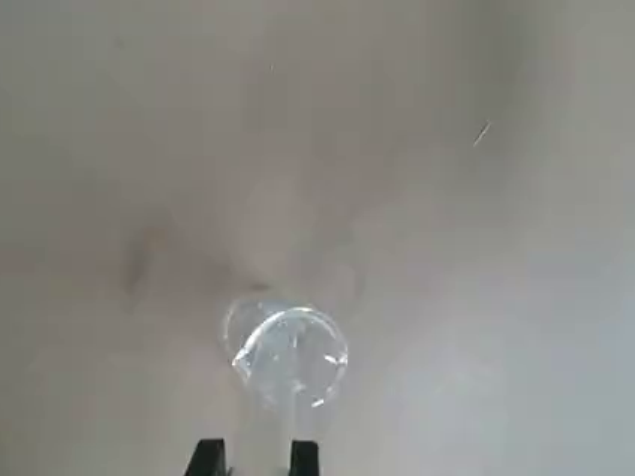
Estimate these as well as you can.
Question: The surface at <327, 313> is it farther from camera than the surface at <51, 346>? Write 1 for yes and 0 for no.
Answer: 1

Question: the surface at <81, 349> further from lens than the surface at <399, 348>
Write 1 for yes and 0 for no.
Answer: 0

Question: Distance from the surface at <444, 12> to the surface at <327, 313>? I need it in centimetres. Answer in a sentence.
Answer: Taking depth into account, the surface at <327, 313> and the surface at <444, 12> are 17.5 centimeters apart.

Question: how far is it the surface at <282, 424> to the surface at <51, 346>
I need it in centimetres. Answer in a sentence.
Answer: The segment joining the surface at <282, 424> and the surface at <51, 346> has a length of 12.5 centimeters.

